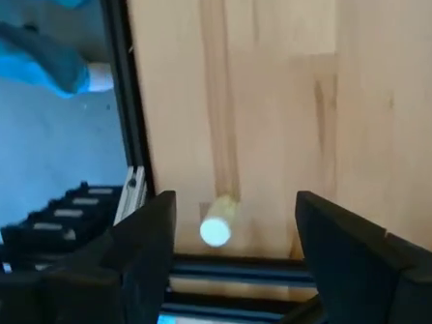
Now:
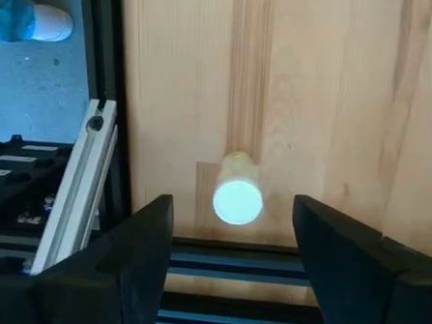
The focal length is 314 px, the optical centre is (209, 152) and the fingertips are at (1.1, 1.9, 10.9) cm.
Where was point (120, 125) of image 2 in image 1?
[148, 180]
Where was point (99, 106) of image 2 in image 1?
[133, 171]
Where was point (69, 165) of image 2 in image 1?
[118, 211]
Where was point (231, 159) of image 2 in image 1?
[221, 199]
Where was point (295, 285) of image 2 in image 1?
[280, 286]
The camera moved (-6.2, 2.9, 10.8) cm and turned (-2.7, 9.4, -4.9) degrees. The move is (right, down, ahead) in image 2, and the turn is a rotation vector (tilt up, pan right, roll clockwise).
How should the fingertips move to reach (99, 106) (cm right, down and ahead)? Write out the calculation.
In image 1: (133, 171)
Lens distortion: small
Without the rotation = (133, 171) rotated by (2.7, -9.4, 4.9) degrees = (75, 148)
Shift in y = 148 − 106 = 42 px
Pixels from centre = 148 − 152 = -4 px
Depth = (focal length × move down − pixels from centre × move ahead) / shift = (314 × 2.9 − (-4) × 10.8) / 42 = (910.6 − (-43.2)) / 42 = 953.8 / 42 = 22.7 cm
Right of the camera = (x − centre x) × depth / focal length = (99 − 209) × 22.7 / 314 = -8.0 cm
Down from the camera = (y − centre y) × depth / focal length = (106 − 152) × 22.7 / 314 = -3.3 cm
Offset = (right, down, depth) − fingertips = (-8.0, -3.3, 22.7) − (1.1, 1.9, 10.9) = (-9.1, -5.2, 11.8) cm
Between the fingers? no
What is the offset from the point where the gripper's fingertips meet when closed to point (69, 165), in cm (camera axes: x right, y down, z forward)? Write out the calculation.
In image 1: (118, 211)
Lens distortion: small, but the shift is too small to rely on once the turn is undone
Depth ≈ 19.4 cm
Right of the camera ≈ -8.8 cm
Down from the camera ≈ 0.9 cm
Offset = (right, down, depth) − fingertips = (-8.8, 0.9, 19.4) − (1.1, 1.9, 10.9) = (-9.9, -1.0, 8.5) cm
Between the fingers? no
